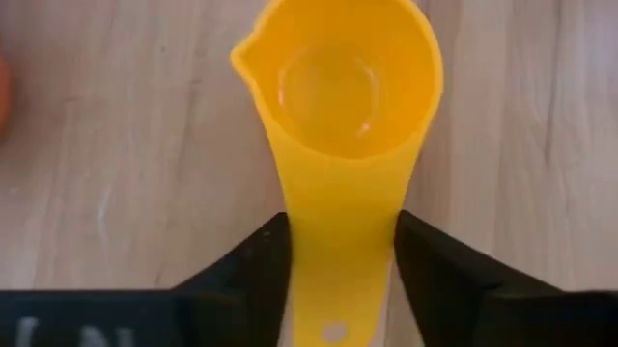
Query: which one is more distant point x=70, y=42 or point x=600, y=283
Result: Point x=600, y=283 is further away.
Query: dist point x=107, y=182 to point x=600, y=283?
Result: My estimate is 22.2cm.
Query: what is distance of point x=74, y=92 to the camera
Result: Maybe 12.3cm.
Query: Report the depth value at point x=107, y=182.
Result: 12.2cm or so.
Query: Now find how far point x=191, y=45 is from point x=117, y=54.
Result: About 3.0cm, straight-line.
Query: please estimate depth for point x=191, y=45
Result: Maybe 13.0cm.
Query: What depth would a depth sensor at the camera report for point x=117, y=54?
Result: 12.6cm or so.
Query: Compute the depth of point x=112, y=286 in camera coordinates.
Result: That's 12.0cm.
